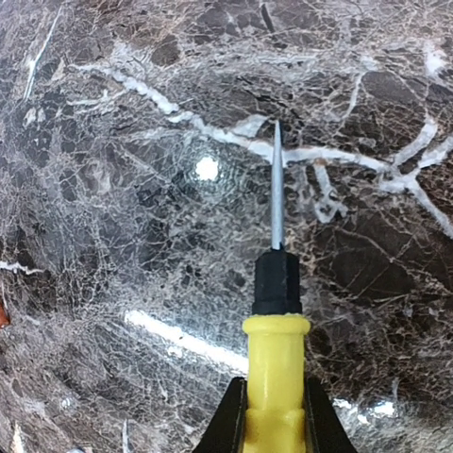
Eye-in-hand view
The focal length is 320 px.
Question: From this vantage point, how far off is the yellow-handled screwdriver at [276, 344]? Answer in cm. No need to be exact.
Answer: 8 cm

